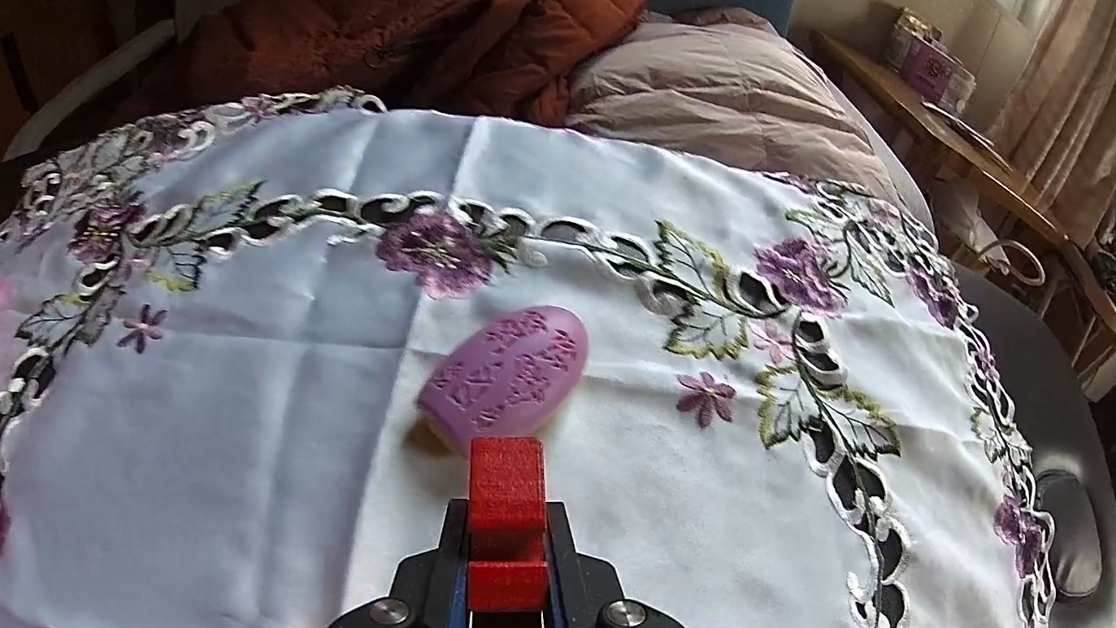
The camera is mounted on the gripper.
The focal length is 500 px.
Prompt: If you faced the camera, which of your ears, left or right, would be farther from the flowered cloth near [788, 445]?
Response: right

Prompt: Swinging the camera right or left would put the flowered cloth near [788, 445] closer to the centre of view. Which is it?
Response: right

